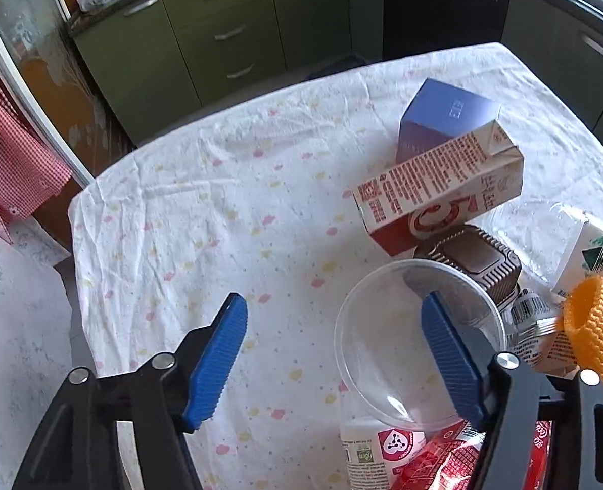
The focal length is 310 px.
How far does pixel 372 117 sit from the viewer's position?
30.3 centimetres

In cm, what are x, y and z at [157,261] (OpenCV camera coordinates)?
(-12.8, 1.6, 25.6)

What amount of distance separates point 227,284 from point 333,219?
0.328 feet

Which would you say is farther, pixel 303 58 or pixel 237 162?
pixel 303 58

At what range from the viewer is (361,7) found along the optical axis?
3.846 ft

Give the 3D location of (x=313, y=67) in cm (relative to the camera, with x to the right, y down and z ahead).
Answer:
(4.7, -96.1, 149.7)

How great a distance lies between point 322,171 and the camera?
0.278 metres

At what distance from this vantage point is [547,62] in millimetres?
573

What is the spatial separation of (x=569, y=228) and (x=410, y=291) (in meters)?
0.211

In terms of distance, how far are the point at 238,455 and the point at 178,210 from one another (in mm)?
214

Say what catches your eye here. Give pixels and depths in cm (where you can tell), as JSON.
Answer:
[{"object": "red wrapper", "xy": [434, 486]}, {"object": "brown plastic tray", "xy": [475, 263], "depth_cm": 17.0}, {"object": "clear plastic cup", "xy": [404, 369]}, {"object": "red-white milk carton", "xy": [439, 192], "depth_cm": 17.3}, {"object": "white bottle", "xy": [369, 455], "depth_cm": 13.3}, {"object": "white dotted tablecloth", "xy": [232, 218], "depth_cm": 26.7}]

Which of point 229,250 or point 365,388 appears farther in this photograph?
point 229,250

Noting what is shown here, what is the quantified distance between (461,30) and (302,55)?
864mm

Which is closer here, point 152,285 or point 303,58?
point 152,285

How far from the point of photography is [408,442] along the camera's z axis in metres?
0.133

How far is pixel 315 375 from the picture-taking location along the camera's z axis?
19.8 cm

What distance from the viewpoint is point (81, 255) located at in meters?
0.261

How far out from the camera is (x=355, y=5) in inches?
47.09
